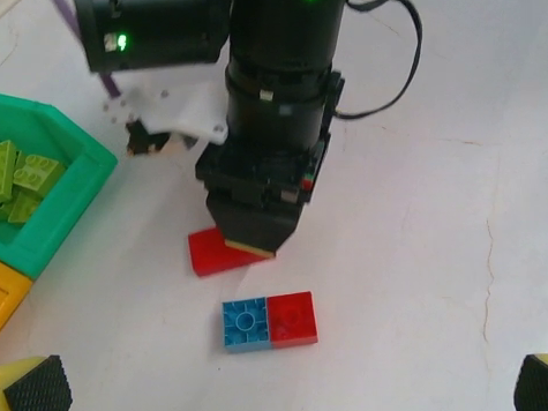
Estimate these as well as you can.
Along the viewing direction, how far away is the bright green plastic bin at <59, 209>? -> 35.3 cm
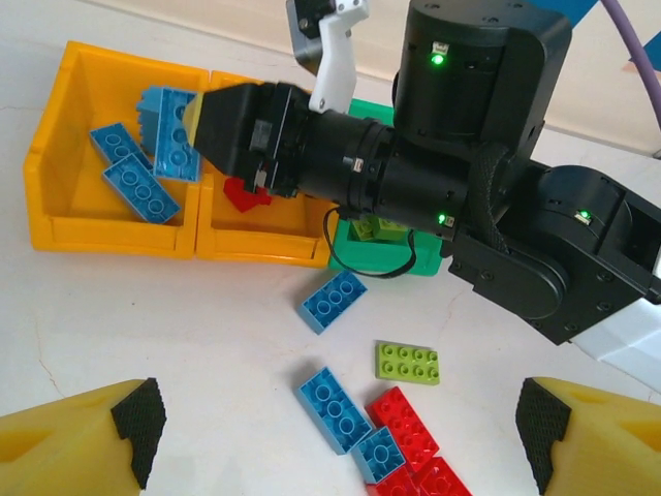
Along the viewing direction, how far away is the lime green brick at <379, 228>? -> 42.2 cm
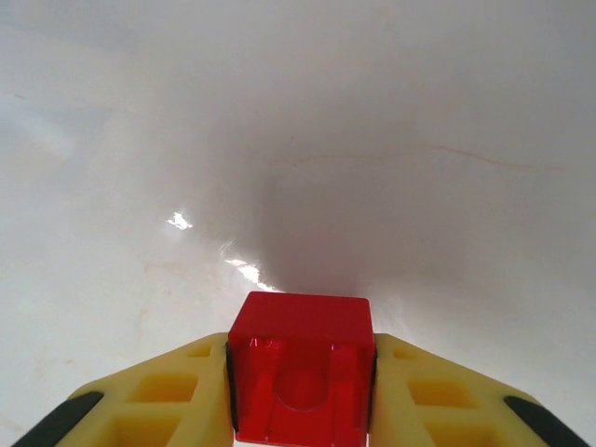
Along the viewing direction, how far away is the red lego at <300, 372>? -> 8.1 cm
